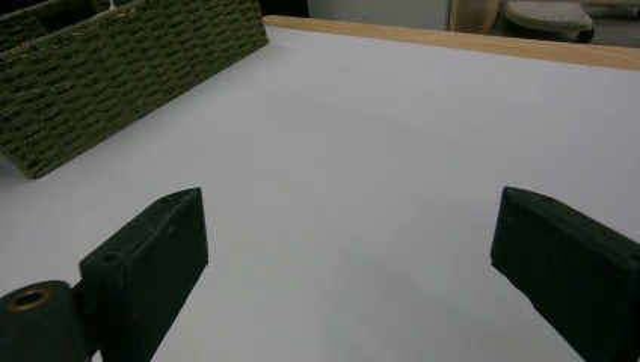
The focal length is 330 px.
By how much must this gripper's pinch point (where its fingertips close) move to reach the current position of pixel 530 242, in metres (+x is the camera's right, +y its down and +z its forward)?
(0.045, 0.009, -0.029)

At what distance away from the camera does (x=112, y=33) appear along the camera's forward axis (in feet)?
1.201

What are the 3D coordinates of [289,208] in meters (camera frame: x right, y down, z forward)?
(-0.024, 0.023, 0.263)

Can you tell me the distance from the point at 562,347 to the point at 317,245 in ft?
0.480

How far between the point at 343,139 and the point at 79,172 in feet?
0.959

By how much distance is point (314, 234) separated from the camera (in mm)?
241

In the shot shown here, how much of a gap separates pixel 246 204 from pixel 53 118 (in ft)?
0.838

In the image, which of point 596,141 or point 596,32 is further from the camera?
point 596,32

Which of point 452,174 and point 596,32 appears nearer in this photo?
point 452,174

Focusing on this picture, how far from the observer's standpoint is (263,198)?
0.277m

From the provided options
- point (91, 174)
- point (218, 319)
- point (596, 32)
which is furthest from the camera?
point (596, 32)

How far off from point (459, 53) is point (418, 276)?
30.7cm

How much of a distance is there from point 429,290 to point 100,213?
0.292 m

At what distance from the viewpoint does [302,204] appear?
26.4 cm

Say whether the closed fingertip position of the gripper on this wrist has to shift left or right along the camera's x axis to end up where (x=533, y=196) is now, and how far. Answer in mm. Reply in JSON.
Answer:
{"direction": "right", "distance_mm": 48}

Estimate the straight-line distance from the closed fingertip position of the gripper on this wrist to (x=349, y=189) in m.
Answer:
0.155

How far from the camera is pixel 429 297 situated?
7.56 inches

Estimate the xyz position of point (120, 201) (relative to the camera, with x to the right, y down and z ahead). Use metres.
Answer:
(-0.189, 0.020, 0.309)

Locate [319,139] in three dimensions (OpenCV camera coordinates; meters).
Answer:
(0.000, -0.040, 0.322)

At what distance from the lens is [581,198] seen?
0.221m

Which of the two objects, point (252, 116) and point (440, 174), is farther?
point (252, 116)

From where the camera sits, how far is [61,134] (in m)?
0.363

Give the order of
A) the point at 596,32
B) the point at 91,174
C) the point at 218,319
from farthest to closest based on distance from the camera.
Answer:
1. the point at 596,32
2. the point at 91,174
3. the point at 218,319

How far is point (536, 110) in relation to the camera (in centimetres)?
29.4

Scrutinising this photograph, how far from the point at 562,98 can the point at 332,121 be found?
0.214 m

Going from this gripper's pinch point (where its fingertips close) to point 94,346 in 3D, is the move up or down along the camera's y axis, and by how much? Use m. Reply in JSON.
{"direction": "down", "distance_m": 0.025}

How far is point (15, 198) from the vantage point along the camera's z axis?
34.4 centimetres
